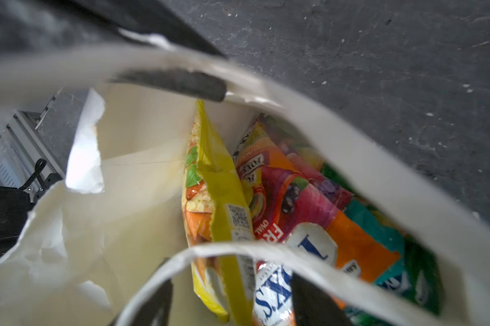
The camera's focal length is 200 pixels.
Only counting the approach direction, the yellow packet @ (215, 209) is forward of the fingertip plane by 36 millimeters.
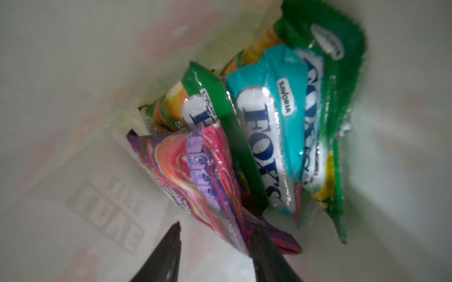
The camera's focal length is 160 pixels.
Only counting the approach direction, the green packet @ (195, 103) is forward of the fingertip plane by 52 millimeters.
